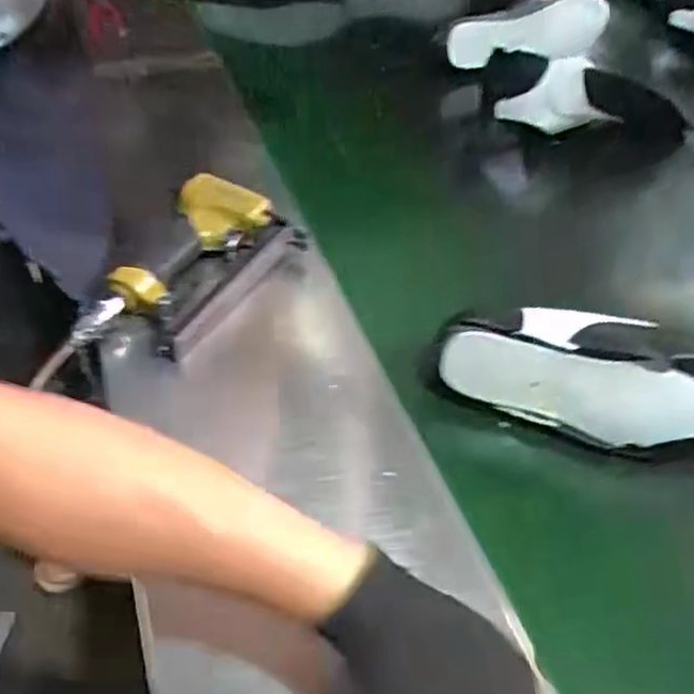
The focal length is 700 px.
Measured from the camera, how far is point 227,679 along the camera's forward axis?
1.332 ft

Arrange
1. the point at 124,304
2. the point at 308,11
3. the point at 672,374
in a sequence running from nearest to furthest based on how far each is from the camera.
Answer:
1. the point at 672,374
2. the point at 124,304
3. the point at 308,11

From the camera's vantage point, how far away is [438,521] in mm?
474

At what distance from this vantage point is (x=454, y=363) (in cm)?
57.7

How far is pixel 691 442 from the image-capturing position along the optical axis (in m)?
0.55

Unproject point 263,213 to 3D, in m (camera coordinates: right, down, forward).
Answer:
(-0.080, -0.126, 0.667)

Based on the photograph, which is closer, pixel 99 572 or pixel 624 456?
pixel 99 572

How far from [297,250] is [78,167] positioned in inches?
7.99

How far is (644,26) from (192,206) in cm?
91.3

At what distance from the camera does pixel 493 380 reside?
576mm

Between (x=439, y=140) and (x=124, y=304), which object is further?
(x=439, y=140)

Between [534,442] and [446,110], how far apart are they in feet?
2.33

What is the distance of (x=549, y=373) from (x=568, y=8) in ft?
2.50

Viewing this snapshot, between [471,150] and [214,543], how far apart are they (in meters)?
0.80

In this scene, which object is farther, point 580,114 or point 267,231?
point 580,114

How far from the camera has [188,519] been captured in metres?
0.32

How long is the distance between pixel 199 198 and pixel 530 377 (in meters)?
0.34

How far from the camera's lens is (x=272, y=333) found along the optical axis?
633 mm

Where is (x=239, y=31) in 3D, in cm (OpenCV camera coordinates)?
(-19.0, -55.5, 125.2)

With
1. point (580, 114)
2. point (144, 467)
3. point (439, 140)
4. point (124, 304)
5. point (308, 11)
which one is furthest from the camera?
point (308, 11)

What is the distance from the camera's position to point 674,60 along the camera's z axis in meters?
1.24

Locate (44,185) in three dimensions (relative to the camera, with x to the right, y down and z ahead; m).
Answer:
(-0.247, -0.131, 0.570)

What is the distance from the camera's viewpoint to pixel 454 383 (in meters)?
0.58
